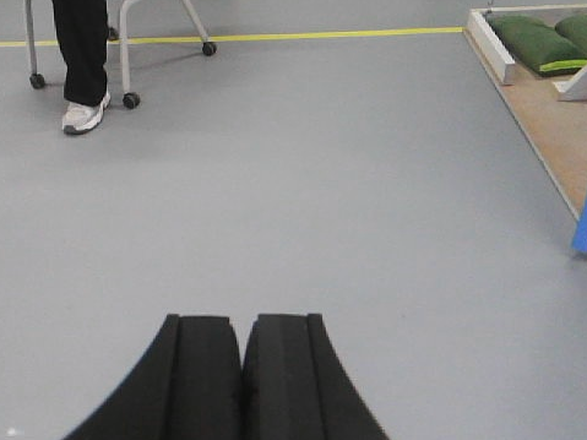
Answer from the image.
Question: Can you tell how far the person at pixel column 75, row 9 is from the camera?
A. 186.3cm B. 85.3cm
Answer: A. 186.3cm

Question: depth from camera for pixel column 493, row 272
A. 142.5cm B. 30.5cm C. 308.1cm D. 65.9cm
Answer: A. 142.5cm

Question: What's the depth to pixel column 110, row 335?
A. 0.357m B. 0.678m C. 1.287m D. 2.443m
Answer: C. 1.287m

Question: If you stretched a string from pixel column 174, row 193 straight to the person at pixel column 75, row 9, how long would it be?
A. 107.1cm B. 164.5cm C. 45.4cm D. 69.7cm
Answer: D. 69.7cm

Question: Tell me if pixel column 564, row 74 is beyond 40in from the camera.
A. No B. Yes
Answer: B. Yes

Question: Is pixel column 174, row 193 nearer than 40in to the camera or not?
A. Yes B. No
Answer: B. No

